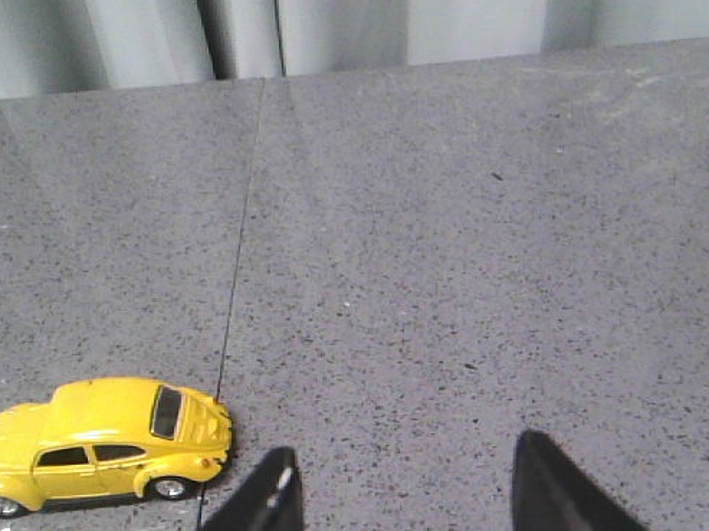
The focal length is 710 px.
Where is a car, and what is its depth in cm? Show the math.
Position in the image: (111, 436)
Edge pixels: (89, 381), (102, 497)
Apparent size = √((102 - 89)² + (497 - 381)²) = 117 px
Actual size ≈ 4.8 cm
Depth = focal length · actual size / apparent size = 710 · 4.8 / 117 = 29.1 cm
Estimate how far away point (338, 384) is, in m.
0.34
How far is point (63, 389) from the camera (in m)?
0.30
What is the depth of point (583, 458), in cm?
30.4
